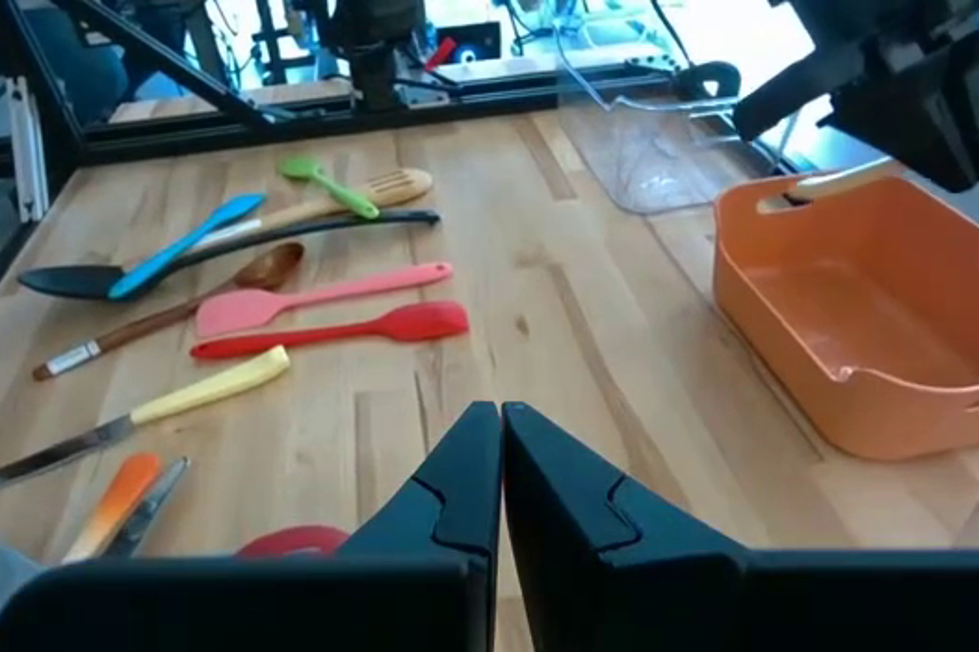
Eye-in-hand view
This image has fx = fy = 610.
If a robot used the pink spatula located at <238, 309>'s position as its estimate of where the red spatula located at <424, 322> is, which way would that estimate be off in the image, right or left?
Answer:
left
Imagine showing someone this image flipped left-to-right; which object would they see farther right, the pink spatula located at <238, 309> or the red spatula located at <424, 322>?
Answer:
the pink spatula
